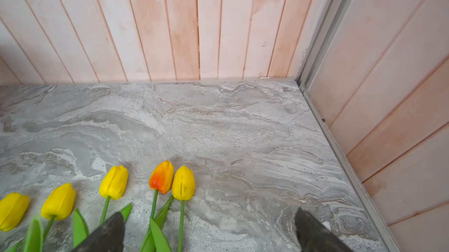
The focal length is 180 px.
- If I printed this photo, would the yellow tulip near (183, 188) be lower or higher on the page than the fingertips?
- Higher.
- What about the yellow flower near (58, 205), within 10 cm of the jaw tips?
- No.
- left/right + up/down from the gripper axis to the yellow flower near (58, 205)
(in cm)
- 21.1 cm left, 11.5 cm down.
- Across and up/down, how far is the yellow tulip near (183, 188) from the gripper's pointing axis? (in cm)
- 4.3 cm left, 10.3 cm down.
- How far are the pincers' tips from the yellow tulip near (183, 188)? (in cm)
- 16.5 cm.
